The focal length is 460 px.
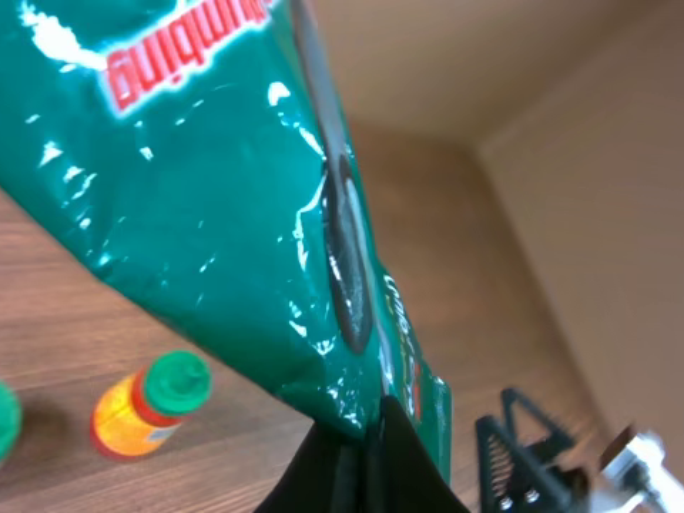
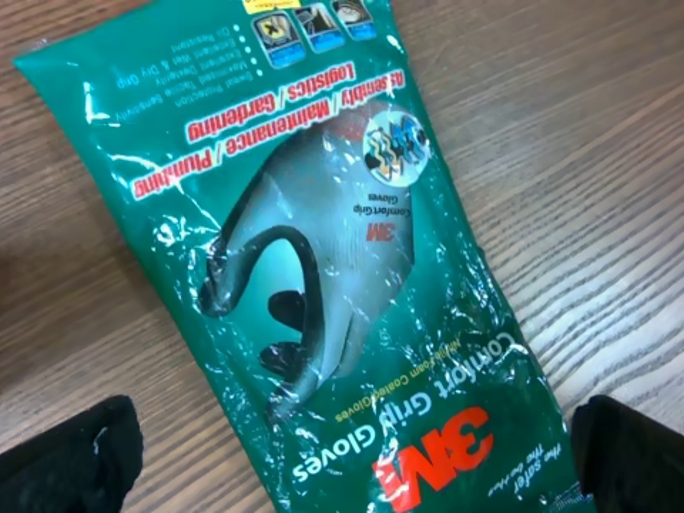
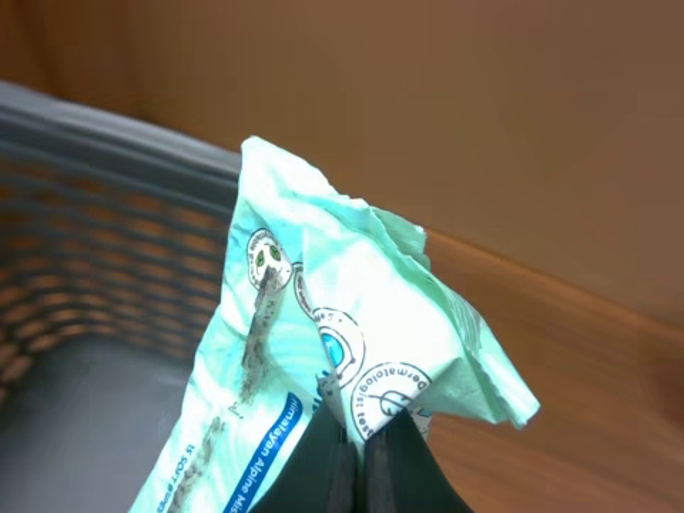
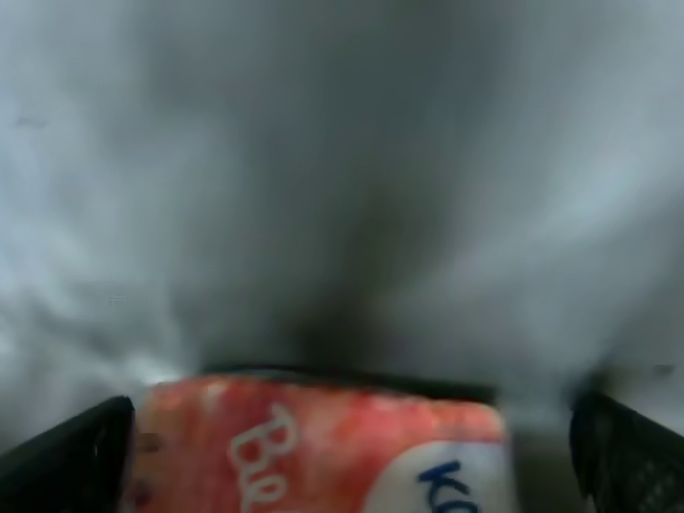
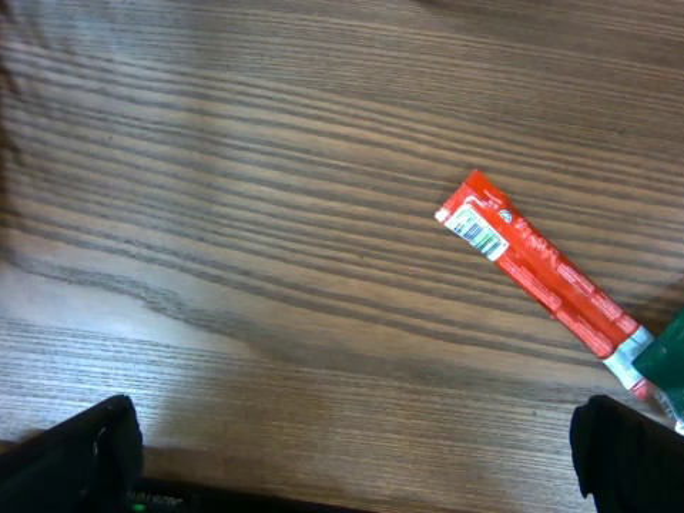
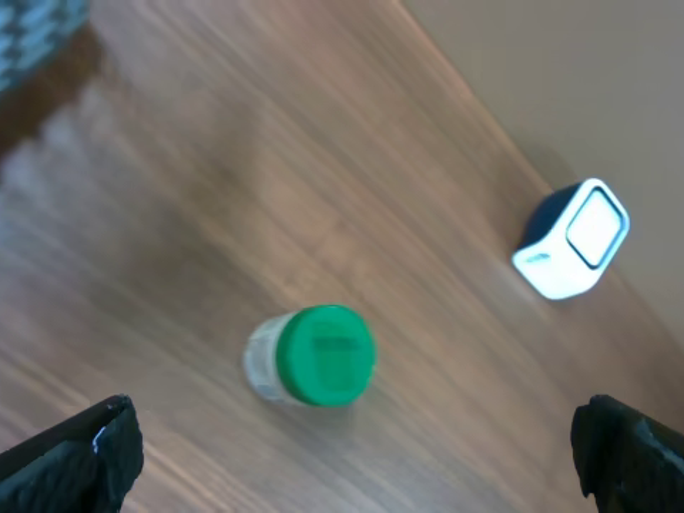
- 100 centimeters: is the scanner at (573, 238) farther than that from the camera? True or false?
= false
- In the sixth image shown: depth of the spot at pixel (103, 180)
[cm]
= 33.3
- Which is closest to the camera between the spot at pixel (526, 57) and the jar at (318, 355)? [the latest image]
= jar at (318, 355)
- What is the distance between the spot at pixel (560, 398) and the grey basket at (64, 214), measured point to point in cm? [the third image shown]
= 50.4
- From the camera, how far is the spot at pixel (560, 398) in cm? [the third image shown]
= 50.0
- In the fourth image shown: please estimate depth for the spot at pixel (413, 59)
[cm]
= 6.3
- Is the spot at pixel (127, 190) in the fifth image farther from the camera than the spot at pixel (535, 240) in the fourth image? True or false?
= true
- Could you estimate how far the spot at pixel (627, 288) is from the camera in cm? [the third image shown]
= 56.1
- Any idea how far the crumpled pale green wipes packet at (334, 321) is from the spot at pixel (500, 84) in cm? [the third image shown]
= 43.5
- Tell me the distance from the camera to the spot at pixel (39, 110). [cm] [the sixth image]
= 32.2
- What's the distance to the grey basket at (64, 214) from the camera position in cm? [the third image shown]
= 33.3
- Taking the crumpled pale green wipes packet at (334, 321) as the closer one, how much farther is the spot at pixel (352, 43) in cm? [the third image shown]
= 39.8
